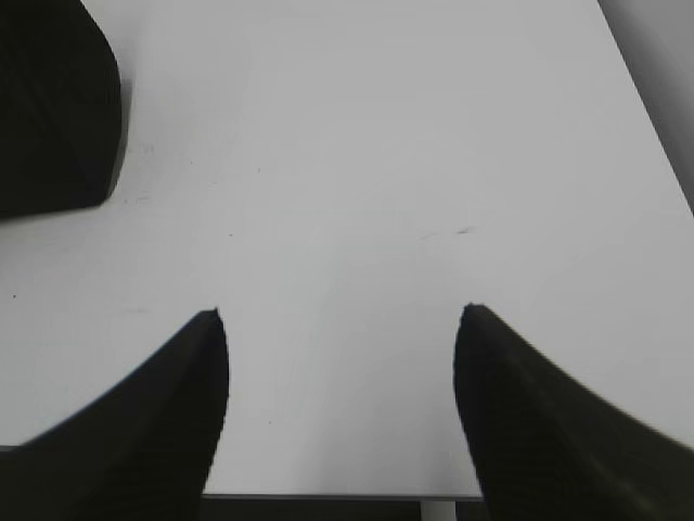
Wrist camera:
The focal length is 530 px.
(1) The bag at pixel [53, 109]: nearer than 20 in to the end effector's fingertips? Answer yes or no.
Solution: yes
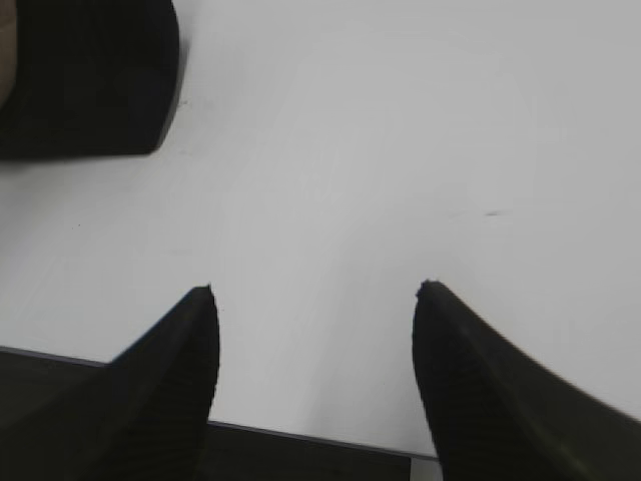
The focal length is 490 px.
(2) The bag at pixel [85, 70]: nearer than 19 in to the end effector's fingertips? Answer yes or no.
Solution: yes
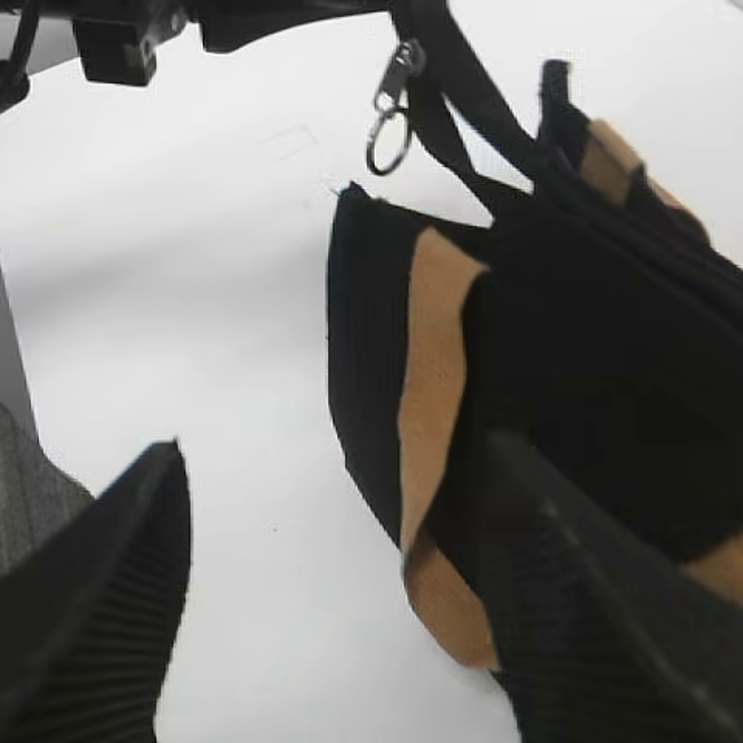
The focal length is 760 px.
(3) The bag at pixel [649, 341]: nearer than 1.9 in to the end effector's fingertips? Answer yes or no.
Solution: no
